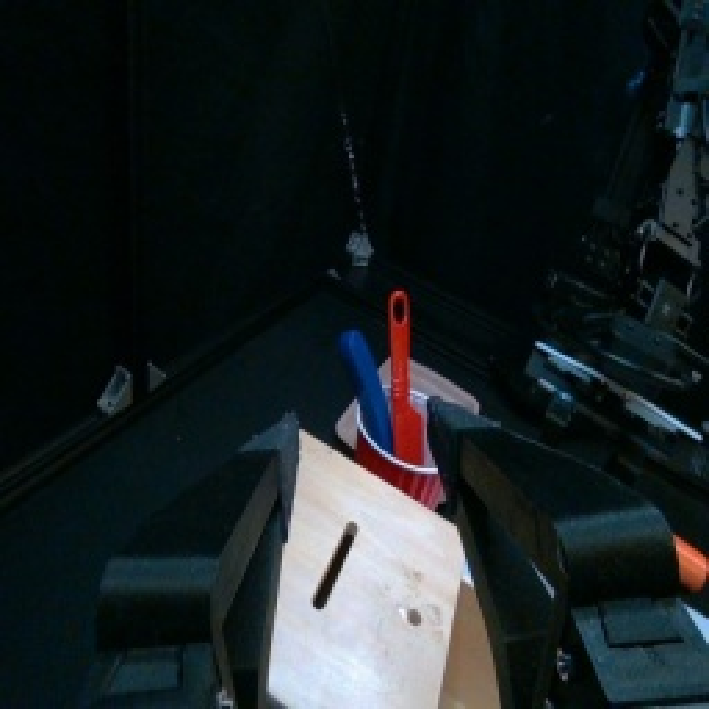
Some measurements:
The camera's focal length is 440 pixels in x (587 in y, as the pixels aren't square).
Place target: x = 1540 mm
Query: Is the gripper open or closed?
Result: The gripper is open.
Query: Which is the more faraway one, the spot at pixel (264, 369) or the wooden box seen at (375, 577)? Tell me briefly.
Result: The spot at pixel (264, 369) sits farther back.
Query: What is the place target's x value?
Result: 1540 mm
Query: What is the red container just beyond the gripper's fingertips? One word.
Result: Cup
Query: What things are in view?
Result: Gripper fingers, wooden block with a slot, red cup, red and blue utensils, pinkish tray, robot arm, dark table
